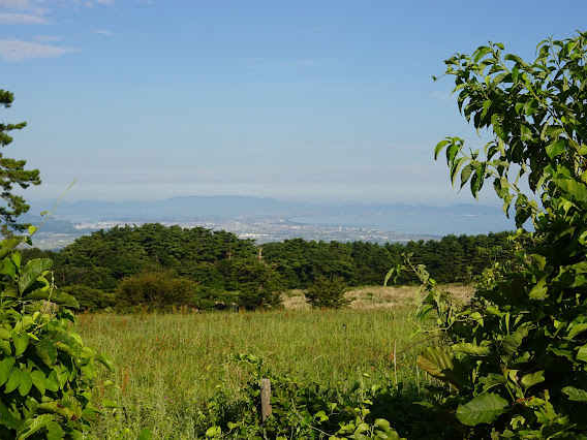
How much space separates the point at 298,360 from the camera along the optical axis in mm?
7828

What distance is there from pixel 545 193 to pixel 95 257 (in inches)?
1509

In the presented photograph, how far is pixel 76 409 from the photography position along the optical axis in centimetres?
242

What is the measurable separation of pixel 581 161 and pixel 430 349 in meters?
1.16

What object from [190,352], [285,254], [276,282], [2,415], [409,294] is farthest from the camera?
[285,254]

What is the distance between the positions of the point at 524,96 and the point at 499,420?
1566mm

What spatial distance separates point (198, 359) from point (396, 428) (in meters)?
4.97

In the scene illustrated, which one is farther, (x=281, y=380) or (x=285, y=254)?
(x=285, y=254)

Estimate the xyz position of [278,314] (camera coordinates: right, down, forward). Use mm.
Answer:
(-424, 2678, 15182)

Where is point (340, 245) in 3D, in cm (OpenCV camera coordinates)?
(373, 202, 4258)

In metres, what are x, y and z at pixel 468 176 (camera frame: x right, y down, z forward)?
(0.86, -0.22, 2.63)

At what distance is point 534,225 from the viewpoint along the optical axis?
245 cm

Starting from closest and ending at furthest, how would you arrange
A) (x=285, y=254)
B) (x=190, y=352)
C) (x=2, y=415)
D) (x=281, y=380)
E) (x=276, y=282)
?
(x=2, y=415) < (x=281, y=380) < (x=190, y=352) < (x=276, y=282) < (x=285, y=254)

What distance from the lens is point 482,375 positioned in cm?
232

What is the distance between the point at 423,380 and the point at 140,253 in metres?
35.1

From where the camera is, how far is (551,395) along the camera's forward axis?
7.17 feet

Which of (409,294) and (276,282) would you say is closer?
(276,282)

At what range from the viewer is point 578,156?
101 inches

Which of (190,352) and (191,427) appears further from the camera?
(190,352)

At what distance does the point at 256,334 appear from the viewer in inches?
408

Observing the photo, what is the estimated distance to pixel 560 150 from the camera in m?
2.45

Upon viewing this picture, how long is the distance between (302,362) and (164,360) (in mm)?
2146

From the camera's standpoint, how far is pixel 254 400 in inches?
175
